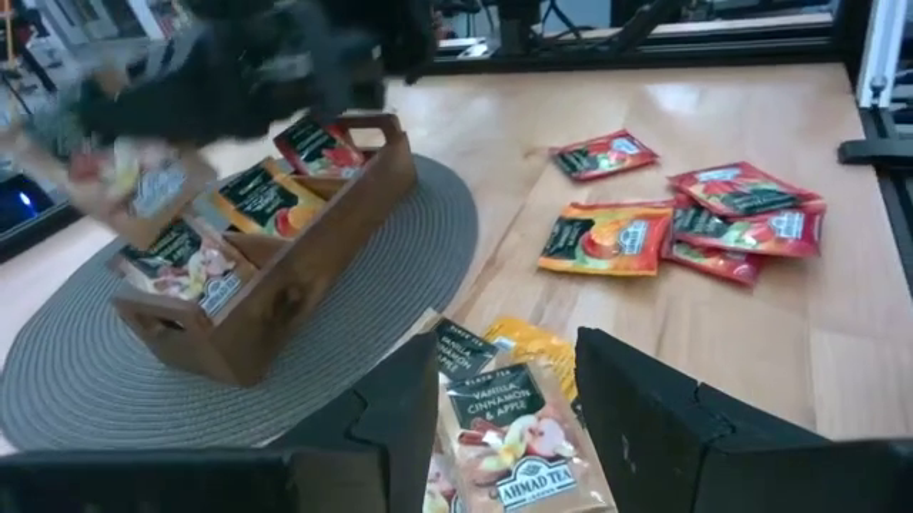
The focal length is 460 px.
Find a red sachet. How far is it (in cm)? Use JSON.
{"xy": [614, 154], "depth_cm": 39.9}
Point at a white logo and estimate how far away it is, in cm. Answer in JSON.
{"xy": [539, 478], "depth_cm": 19.4}
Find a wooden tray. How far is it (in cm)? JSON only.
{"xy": [226, 348], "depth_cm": 25.8}
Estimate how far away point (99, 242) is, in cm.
46.2
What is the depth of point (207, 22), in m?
0.247
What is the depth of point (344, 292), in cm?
32.8
